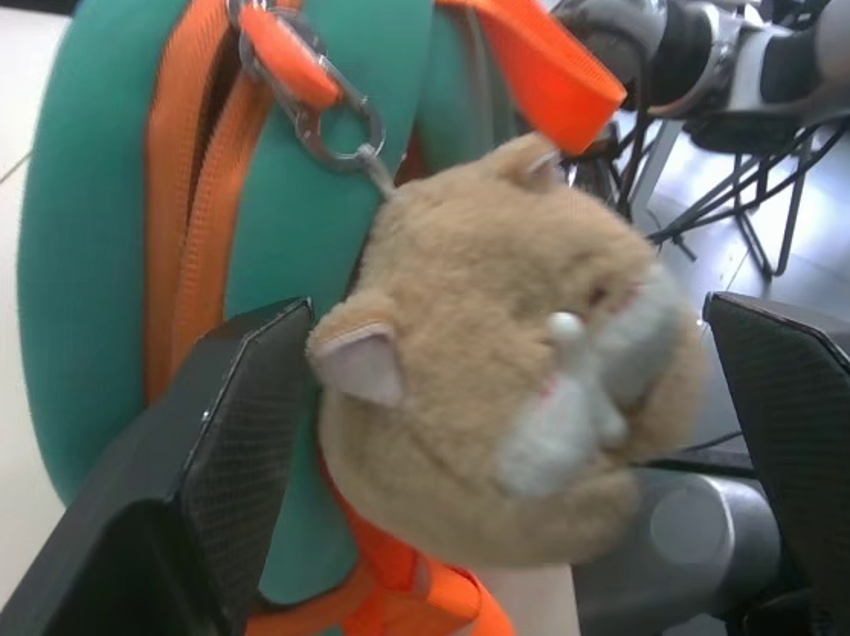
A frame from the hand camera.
<question>Determine whether the tan plush keychain is narrower than 0.045 m.</question>
<answer>Nope.</answer>
